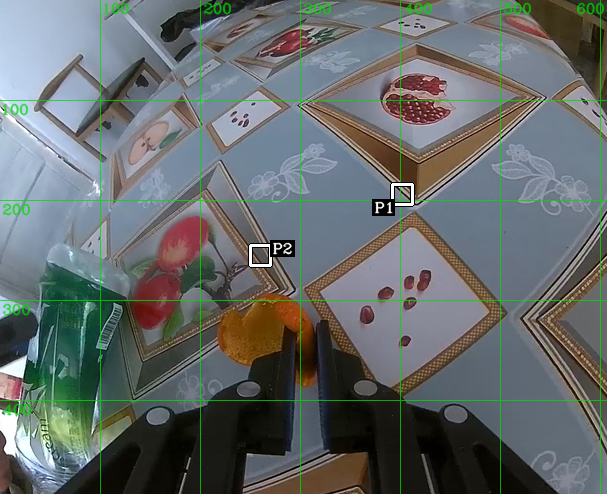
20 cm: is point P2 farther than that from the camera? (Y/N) N
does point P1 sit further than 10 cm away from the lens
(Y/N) Y
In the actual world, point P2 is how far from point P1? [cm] 8.3 cm
